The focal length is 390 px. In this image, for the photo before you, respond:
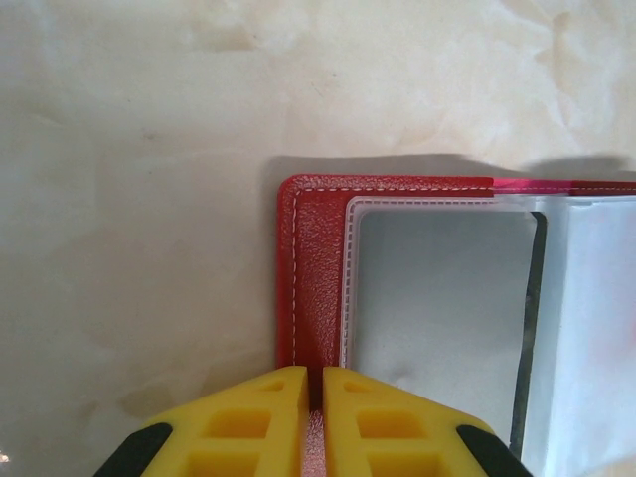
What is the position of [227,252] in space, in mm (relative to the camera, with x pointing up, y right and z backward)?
(-2, -18, -84)

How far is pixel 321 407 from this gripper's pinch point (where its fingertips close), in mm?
6

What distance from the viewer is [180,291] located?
81mm

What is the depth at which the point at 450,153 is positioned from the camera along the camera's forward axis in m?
0.106

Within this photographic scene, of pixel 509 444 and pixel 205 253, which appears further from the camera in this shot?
pixel 509 444

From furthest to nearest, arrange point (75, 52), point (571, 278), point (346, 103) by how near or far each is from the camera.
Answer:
point (571, 278) → point (346, 103) → point (75, 52)

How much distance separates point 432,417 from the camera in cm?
6.6

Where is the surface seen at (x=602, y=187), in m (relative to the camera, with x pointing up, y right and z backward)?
(0.018, 0.096, -0.128)

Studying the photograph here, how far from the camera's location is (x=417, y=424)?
67 mm

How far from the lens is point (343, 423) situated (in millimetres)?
64

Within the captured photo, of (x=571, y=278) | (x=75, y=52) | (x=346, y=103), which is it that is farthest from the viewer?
(x=571, y=278)

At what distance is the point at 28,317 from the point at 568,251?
140 millimetres

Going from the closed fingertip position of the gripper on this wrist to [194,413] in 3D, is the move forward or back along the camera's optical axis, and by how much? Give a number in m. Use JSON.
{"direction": "back", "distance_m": 0.027}

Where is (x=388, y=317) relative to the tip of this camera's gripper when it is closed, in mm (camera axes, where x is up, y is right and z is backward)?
(15, 19, -5)

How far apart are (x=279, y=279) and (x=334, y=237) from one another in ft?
0.052

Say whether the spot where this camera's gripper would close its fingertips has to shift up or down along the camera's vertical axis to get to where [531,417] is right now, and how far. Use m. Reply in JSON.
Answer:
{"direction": "down", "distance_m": 0.022}

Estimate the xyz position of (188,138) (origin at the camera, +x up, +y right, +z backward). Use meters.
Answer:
(0.020, -0.024, -0.077)

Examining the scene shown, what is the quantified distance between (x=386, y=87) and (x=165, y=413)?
8.4 centimetres

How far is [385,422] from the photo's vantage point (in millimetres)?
71

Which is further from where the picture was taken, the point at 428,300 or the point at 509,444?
the point at 509,444

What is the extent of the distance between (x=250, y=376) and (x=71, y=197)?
0.173 feet

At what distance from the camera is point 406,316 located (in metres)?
0.101

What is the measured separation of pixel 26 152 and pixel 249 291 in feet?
0.160

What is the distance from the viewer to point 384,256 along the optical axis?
9.6 centimetres

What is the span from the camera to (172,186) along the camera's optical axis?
0.077m
